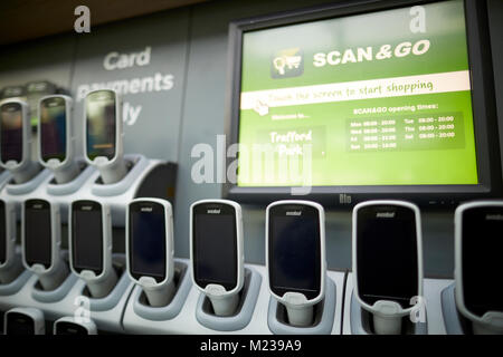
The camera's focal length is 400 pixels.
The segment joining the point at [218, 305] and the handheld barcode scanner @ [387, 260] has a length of twenty-four centimetres.
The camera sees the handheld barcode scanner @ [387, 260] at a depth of forty-seven centimetres.
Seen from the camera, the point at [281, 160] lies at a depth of sixty-five centimetres.
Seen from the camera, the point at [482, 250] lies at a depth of forty-four centimetres.
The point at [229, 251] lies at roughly fifty-three centimetres from the camera.
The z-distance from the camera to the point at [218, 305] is fifty-six centimetres.
